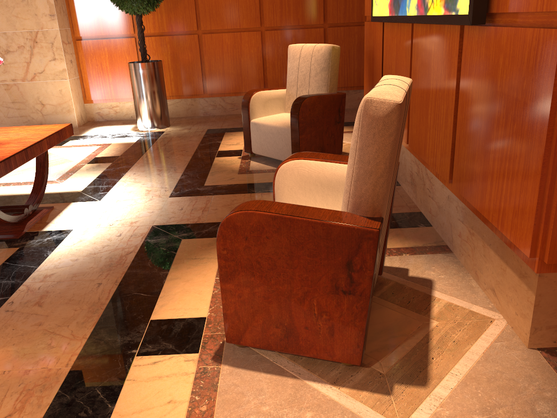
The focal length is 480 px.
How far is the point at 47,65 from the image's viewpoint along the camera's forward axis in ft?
19.4

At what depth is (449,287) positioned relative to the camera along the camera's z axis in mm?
2199

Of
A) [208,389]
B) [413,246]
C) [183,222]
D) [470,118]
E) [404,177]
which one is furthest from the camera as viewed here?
[404,177]

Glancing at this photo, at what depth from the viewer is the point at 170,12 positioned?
602cm

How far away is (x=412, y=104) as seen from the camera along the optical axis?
2981mm

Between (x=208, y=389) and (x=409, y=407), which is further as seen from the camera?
(x=208, y=389)

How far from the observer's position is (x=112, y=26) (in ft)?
19.9

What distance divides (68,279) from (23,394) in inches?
32.2

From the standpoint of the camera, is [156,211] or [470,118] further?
[156,211]

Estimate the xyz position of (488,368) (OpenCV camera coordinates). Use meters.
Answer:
(0.74, 0.63, 1.69)

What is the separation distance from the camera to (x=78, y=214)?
3281 mm

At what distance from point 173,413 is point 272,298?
0.49 metres

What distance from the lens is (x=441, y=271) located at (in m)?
2.33

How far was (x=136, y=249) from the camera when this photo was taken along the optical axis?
8.94ft

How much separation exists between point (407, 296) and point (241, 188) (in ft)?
5.86

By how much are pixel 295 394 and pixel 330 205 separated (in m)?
0.85

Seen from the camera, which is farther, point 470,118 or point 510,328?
point 470,118

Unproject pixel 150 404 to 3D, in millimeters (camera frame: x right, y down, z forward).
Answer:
(-428, 716, 1611)

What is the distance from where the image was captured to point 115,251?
2720mm

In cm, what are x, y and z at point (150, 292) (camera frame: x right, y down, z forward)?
(-61, 49, 229)

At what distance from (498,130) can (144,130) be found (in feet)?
15.2

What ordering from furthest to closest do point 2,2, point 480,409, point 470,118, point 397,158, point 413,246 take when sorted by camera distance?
point 2,2
point 413,246
point 470,118
point 397,158
point 480,409

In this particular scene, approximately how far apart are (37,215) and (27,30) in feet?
11.8
